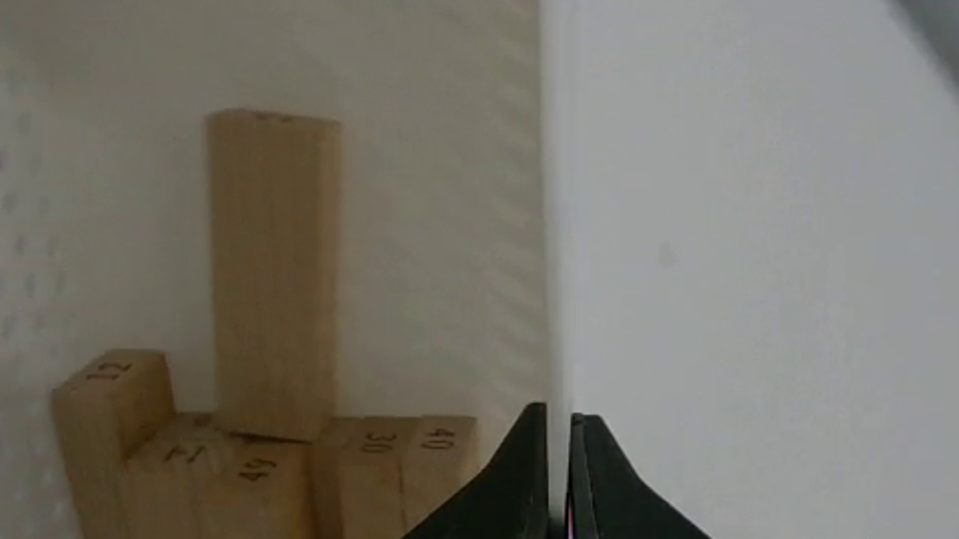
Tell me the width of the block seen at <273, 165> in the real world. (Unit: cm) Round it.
3 cm

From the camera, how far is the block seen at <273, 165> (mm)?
199 mm

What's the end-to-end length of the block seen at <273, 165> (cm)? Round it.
9 cm

